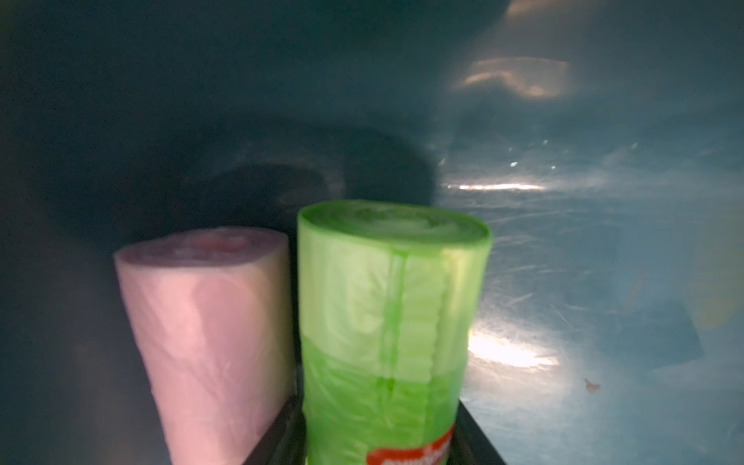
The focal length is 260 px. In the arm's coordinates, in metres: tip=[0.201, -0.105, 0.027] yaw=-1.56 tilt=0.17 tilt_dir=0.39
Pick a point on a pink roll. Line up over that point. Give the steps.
Pink roll: at (205, 281)
Where the gripper would land: (369, 365)
Error right in the image ≈ -0.039 m
Error up in the image ≈ 0.048 m
Image right, in the arm's axes = (cos(yaw), sin(yaw)) = (cos(-1.56), sin(-1.56)) = (0.011, -1.000)
Image up, in the arm's axes = (-sin(yaw), cos(yaw)) = (1.000, 0.011)
Move = error right * image right + error up * image up = -0.039 * (0.011, -1.000) + 0.048 * (1.000, 0.011) = (0.048, 0.040) m
Goal = tip + move = (0.201, -0.105) + (0.048, 0.040) = (0.249, -0.065) m
Distance to move = sqrt(0.048^2 + 0.040^2) = 0.062 m
Lined up before the move (within 0.02 m)? 0.062 >= 0.02, so no
